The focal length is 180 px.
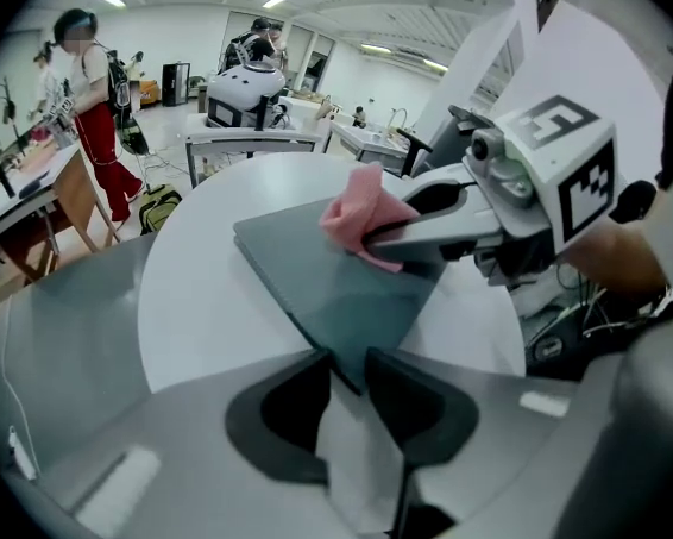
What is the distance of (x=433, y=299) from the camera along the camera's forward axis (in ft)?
0.605

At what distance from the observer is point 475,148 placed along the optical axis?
0.101m

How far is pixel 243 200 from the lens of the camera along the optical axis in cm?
17.3

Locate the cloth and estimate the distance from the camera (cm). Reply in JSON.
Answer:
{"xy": [359, 220], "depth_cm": 12.3}

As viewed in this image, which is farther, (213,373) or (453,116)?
(453,116)

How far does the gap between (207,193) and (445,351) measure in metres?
0.295

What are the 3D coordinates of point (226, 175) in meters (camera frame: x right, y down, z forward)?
(-0.140, -0.116, 0.190)

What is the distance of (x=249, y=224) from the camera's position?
137mm

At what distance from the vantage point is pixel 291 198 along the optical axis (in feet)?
0.664

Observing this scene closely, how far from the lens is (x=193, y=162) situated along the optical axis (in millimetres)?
667

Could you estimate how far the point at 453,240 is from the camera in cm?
10.9

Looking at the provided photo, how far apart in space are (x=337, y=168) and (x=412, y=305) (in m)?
0.273

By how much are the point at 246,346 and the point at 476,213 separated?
179mm

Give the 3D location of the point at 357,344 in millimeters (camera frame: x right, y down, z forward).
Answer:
(14, 50, 115)

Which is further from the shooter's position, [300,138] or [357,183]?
[300,138]

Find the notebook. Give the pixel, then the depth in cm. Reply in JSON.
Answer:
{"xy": [329, 276], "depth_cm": 13.3}

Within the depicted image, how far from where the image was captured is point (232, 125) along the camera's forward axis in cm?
72.0

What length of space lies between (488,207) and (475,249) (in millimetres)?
32

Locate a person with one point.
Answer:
(86, 112)

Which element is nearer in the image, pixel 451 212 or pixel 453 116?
pixel 451 212
